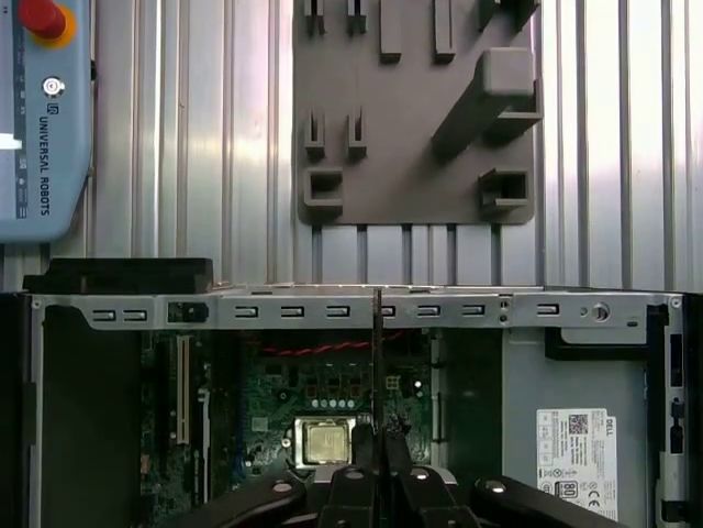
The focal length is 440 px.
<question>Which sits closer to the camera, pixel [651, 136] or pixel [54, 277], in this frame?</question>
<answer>Pixel [54, 277].</answer>
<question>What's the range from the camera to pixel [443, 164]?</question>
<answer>378 millimeters.</answer>
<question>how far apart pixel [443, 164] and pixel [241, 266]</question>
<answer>196 millimeters.</answer>
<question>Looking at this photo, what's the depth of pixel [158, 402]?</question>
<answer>357 millimeters.</answer>
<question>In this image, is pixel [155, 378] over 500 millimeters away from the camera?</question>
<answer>No.</answer>
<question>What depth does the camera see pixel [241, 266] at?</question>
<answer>376 millimeters.</answer>
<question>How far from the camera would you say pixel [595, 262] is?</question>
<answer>382 millimeters.</answer>
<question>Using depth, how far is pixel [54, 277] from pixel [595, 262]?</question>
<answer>403 millimeters.</answer>
